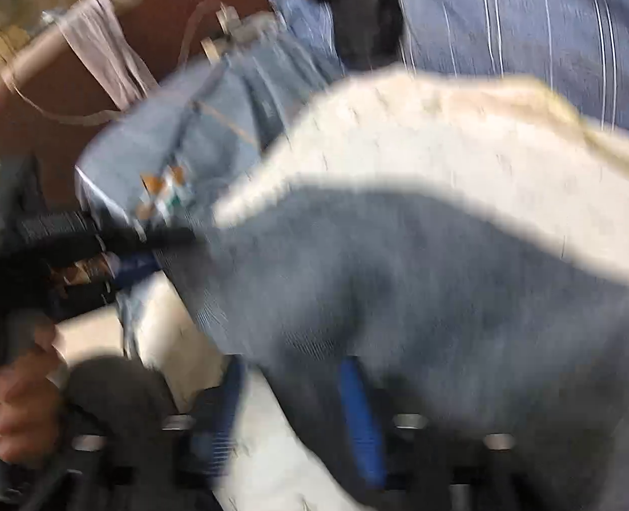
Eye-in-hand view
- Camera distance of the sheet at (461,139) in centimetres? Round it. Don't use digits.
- twenty-nine centimetres
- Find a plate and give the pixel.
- no plate visible
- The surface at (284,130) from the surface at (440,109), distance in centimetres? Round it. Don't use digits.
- twenty-three centimetres
